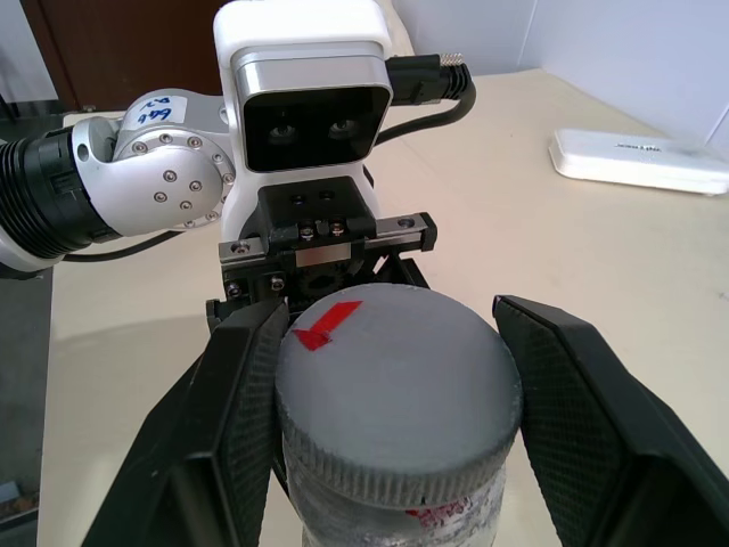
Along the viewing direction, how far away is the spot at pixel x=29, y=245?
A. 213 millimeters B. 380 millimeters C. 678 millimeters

A

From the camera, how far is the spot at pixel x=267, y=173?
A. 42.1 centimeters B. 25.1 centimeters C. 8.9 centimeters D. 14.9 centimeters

D

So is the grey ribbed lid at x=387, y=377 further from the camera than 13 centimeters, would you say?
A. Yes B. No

B

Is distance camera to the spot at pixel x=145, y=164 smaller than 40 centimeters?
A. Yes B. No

A

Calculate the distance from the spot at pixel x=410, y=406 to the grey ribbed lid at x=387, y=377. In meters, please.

0.007 meters

